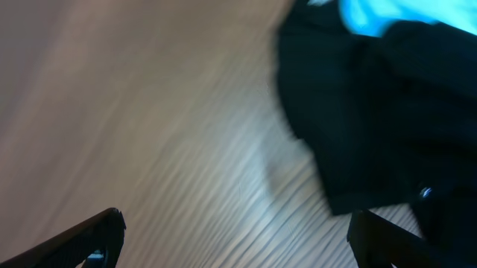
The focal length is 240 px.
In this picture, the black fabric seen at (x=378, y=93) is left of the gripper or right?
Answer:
right
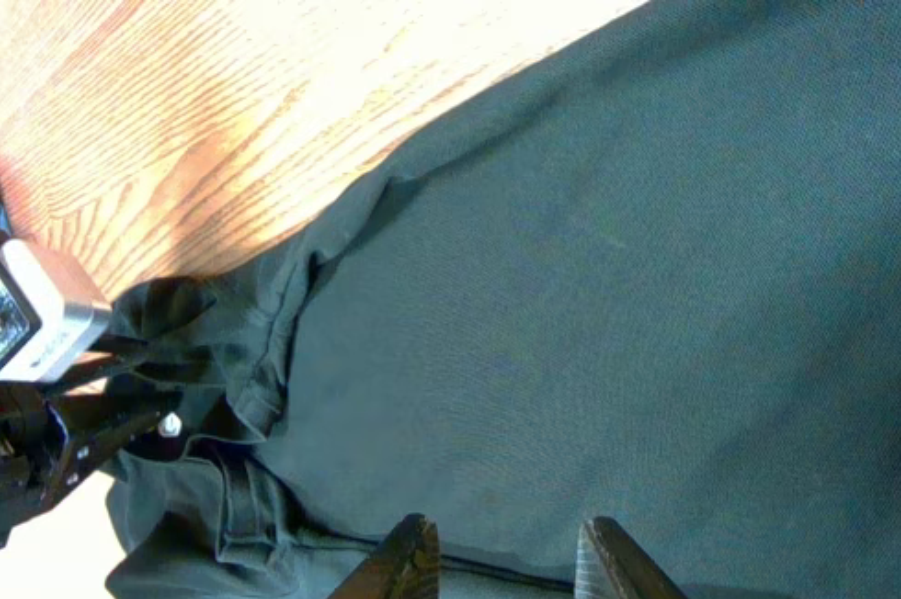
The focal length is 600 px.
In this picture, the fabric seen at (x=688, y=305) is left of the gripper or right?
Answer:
right
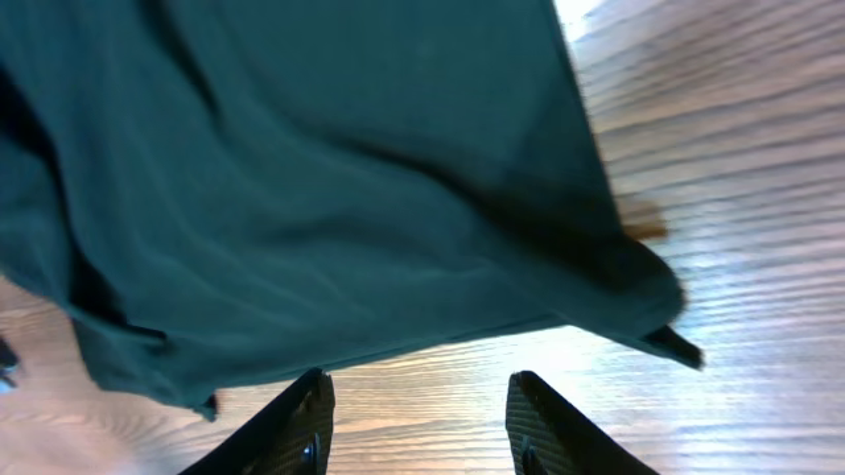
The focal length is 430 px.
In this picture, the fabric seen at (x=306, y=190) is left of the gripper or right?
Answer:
left
